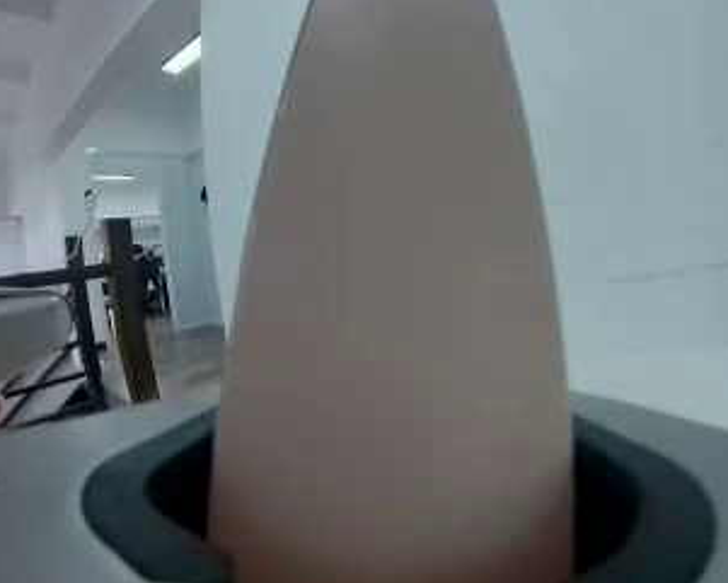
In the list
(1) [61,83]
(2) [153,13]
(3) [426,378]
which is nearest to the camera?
(3) [426,378]

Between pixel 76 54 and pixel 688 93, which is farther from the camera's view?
pixel 76 54

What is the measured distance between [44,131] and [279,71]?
3596mm

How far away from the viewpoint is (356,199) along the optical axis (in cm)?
8.5

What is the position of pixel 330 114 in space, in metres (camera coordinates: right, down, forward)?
(-0.010, -0.047, 0.089)

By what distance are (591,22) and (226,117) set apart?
1.067 m

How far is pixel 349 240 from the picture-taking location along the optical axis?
8.3cm

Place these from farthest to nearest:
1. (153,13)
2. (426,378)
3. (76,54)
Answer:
1. (76,54)
2. (153,13)
3. (426,378)

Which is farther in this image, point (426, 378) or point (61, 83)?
point (61, 83)

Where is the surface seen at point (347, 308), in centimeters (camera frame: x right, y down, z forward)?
(-0.4, 0.4, 7.9)

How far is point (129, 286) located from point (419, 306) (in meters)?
2.408

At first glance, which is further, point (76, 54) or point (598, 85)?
point (76, 54)

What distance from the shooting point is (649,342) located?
0.554 m

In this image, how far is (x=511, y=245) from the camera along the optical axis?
3.17 inches

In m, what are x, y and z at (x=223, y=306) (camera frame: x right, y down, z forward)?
(-0.478, 0.060, 1.233)

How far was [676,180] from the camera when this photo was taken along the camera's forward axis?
0.467m

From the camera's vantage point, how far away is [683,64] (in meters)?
0.403

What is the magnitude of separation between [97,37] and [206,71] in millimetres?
1477

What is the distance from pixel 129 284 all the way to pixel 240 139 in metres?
1.487

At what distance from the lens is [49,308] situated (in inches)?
5.19

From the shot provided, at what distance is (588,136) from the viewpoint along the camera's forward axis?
1.738ft

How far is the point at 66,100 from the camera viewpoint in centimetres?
216.0

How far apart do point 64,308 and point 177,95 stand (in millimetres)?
5708
